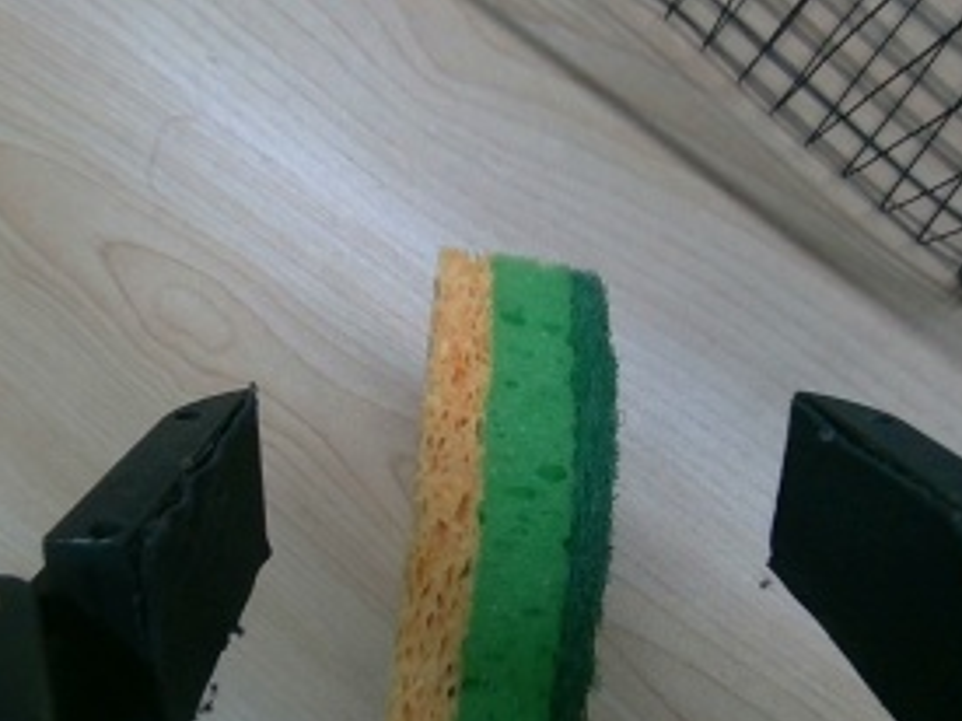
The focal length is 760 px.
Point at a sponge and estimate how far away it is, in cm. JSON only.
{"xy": [508, 558], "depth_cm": 9.7}
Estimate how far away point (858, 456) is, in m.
0.084
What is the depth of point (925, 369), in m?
0.198
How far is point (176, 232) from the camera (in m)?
0.205
